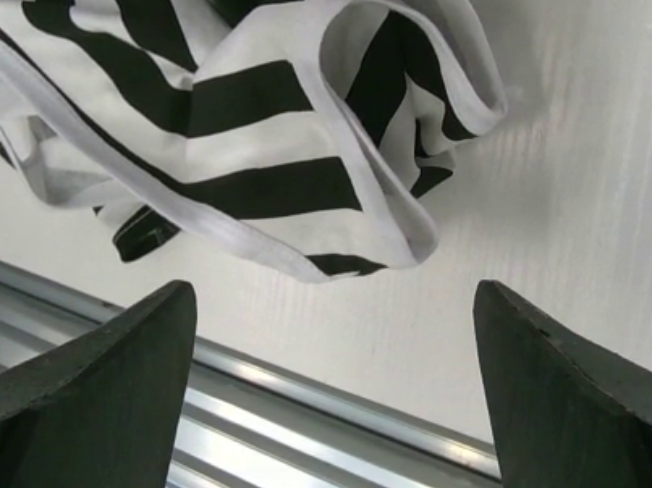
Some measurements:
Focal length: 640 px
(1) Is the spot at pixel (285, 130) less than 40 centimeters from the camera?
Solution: Yes
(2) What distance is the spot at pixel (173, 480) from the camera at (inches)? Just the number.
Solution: 14.4
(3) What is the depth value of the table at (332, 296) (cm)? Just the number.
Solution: 29.5
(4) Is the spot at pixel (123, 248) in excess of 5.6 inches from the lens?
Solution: Yes
